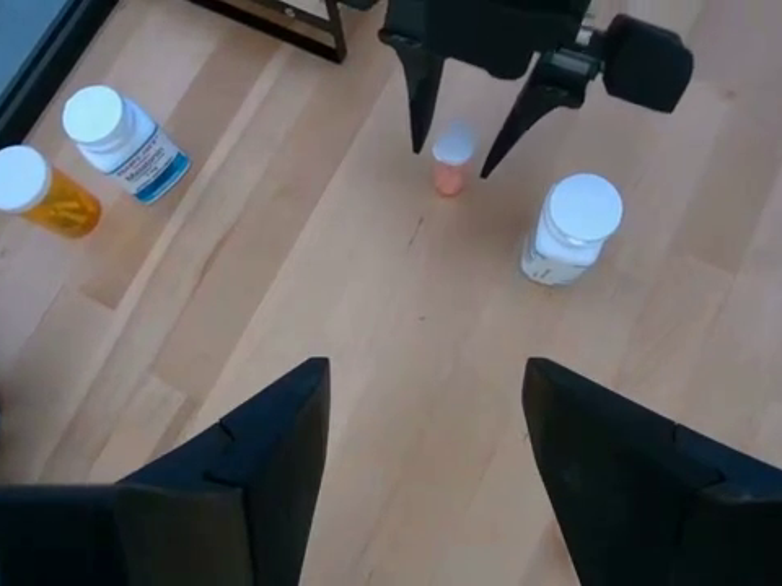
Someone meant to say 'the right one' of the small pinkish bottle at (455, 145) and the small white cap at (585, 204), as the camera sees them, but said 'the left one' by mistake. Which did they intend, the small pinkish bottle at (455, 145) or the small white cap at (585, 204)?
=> the small white cap
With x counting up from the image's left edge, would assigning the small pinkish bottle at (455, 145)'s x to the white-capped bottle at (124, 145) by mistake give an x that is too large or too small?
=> too large
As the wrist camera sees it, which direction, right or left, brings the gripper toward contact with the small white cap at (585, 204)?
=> right
